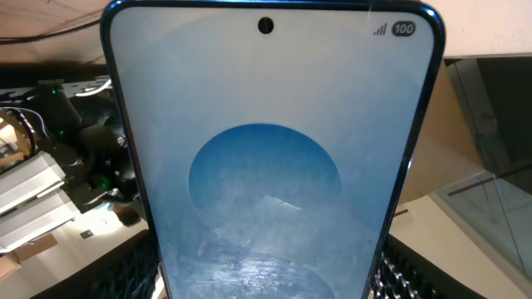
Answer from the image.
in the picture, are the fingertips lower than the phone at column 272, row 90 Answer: yes
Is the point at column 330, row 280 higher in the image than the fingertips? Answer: no
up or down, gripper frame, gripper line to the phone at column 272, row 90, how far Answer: up by 2.2 inches
